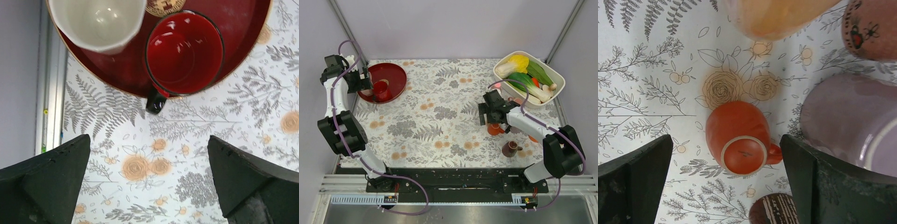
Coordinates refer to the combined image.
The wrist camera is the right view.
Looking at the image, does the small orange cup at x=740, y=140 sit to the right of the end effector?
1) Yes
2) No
1

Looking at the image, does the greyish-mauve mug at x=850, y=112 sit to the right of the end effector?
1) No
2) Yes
2

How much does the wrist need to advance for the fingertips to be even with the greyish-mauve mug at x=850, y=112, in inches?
0.7 inches

